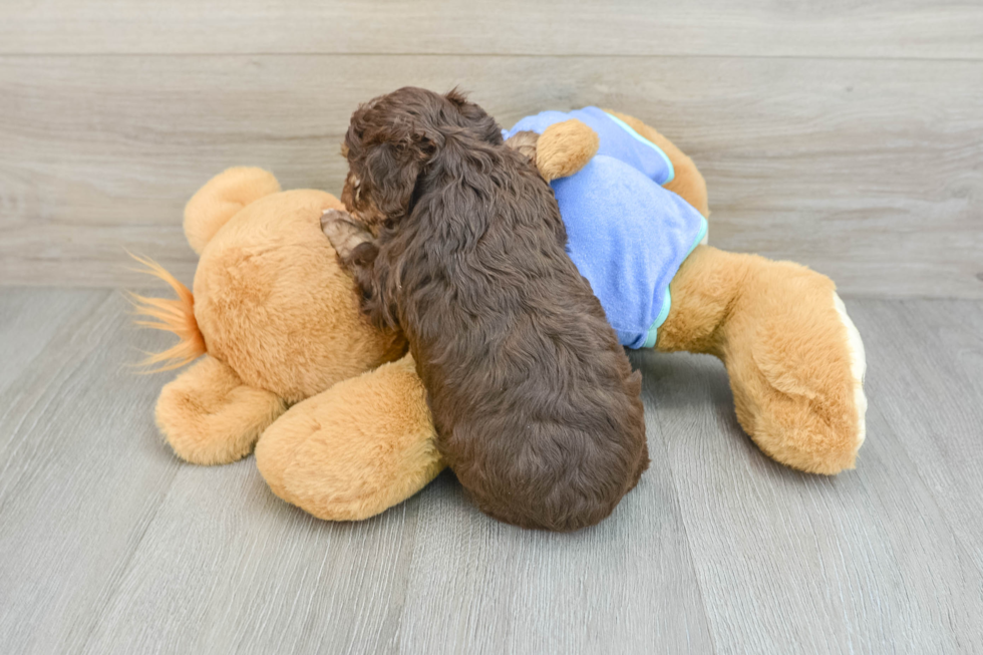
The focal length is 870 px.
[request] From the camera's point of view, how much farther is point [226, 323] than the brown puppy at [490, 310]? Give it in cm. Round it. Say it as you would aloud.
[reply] Eight centimetres
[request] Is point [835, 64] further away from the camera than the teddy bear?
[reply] Yes
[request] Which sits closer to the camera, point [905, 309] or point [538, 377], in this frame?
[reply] Point [538, 377]
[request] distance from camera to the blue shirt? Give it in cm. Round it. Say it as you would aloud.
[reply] Fifty-five centimetres
